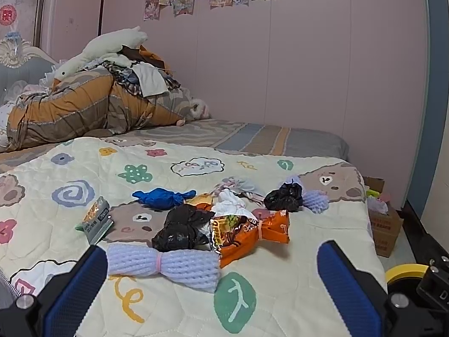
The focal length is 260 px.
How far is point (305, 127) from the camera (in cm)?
180.5
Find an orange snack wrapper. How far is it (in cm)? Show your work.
Position in the image: (235, 236)
Endpoints: (211, 243), (288, 235)
Size in pixels = √((288 − 211)² + (243 − 235)²) = 77 px
Real size ≈ 11.3 cm
Depth = focal length × real size ÷ size in pixels = 260 × 11.3 ÷ 77 = 38.2 cm
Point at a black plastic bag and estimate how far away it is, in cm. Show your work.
Position in the image: (287, 197)
Endpoints: (265, 197), (302, 197)
Size in pixels = 302 − 265 = 37 px
Real size ≈ 7.8 cm
Depth = focal length × real size ÷ size in pixels = 260 × 7.8 ÷ 37 = 54.8 cm
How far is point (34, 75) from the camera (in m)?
1.57
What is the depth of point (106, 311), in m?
0.26
